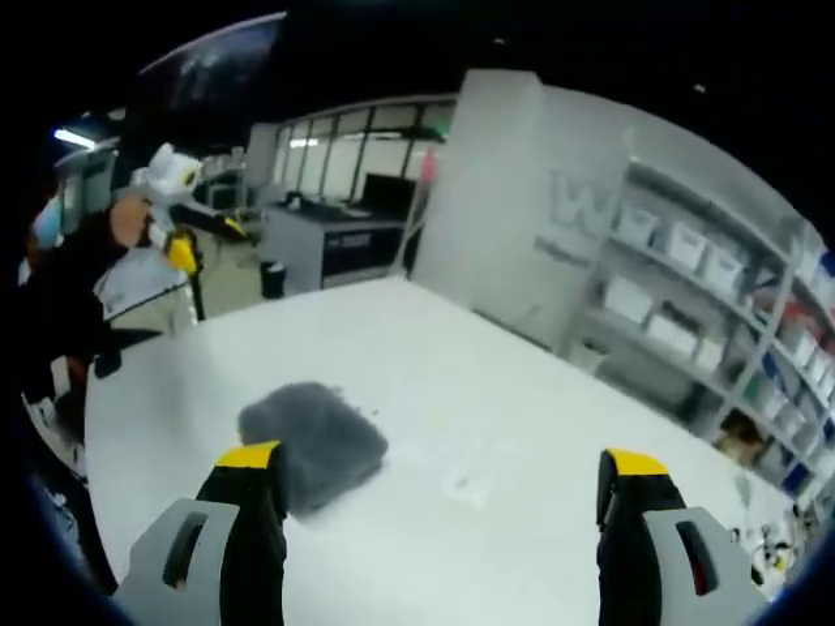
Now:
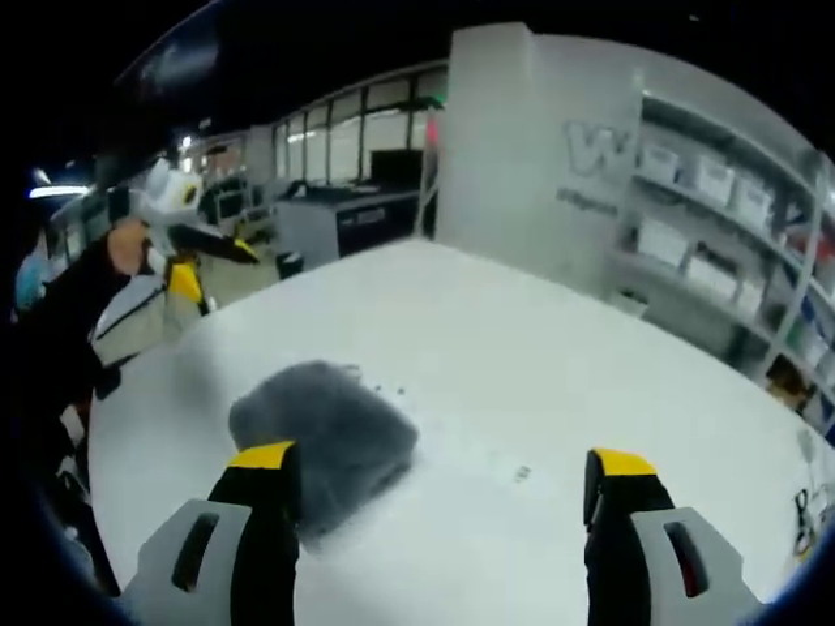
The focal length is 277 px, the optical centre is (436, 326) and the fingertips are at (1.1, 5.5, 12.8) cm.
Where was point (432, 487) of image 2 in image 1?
[397, 494]
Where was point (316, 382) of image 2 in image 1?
[312, 398]
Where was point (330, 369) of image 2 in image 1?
[322, 389]
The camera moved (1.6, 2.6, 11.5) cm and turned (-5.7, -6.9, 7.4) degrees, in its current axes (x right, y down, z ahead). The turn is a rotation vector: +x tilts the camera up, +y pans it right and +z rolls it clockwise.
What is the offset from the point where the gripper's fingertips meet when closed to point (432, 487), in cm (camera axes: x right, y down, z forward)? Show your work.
Match in image 1: (397, 494)
Lens distortion: too large to triangulate
Depth by eye ≈ 26.9 cm
Right of the camera ≈ -0.4 cm
Down from the camera ≈ 17.8 cm
Offset = (right, down, depth) - fingertips = (-0.4, 17.8, 26.9) - (1.1, 5.5, 12.8) = (-1.5, 12.3, 14.1) cm
Is that point where the fingertips would close? no
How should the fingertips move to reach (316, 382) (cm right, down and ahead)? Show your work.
Match in image 1: (312, 398)
Lens distortion: small
With the camera's turn undone = (312, 398) rotated by (5.7, 6.9, -7.4) degrees = (360, 379)
Shift in x = 360 - 316 = 44 px
Pixels from centre = 360 - 436 = -76 px
Depth = (focal length × move right - pixels from centre × move ahead) / shift = (277 × 1.6 - (-76) × 11.5) / 44 = (443.2 - (-874)) / 44 = 1317.2 / 44 = 29.9 cm
Right of the camera ≈ -14.2 cm
Down from the camera ≈ 6.7 cm
Offset = (right, down, depth) - fingertips = (-14.2, 6.7, 29.9) - (1.1, 5.5, 12.8) = (-15.3, 1.2, 17.1) cm
Is that point where the fingertips would close? no
